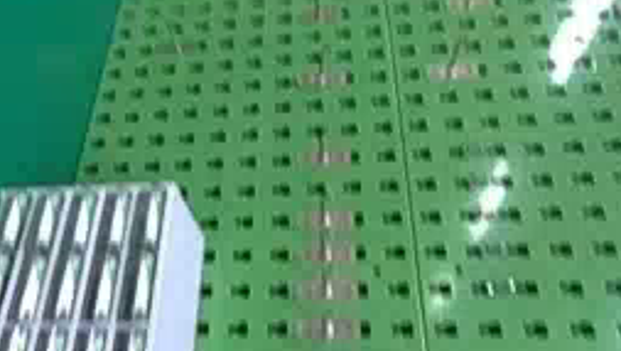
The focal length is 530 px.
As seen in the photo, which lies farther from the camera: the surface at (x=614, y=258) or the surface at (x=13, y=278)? The surface at (x=614, y=258) is the farther one.
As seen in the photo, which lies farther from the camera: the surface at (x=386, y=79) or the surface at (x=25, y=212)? The surface at (x=386, y=79) is the farther one.
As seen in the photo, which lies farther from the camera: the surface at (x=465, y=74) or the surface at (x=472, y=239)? The surface at (x=465, y=74) is the farther one.
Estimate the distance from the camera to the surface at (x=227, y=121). 82.5 cm, roughly.
